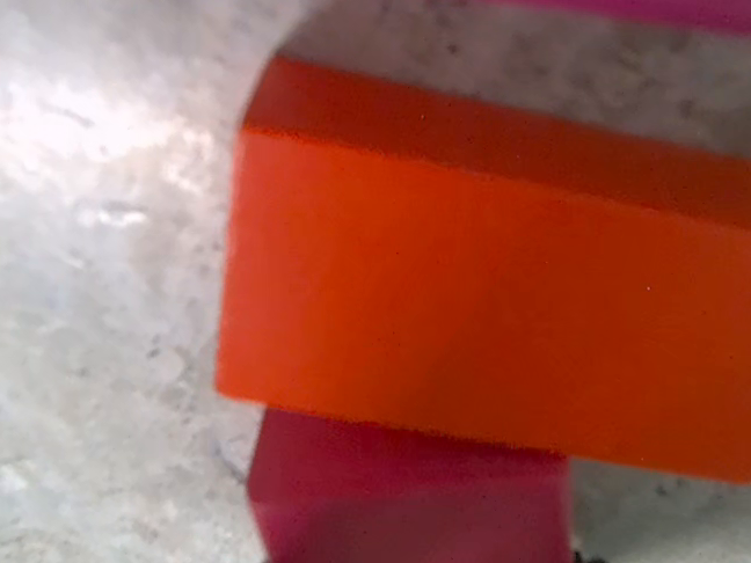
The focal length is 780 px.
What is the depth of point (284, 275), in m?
0.063
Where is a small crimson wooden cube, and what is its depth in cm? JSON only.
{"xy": [407, 555], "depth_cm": 7.9}
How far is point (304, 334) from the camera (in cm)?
6.6
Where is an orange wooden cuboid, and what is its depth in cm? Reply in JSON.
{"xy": [529, 304], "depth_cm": 6.5}
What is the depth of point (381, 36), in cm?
6.6
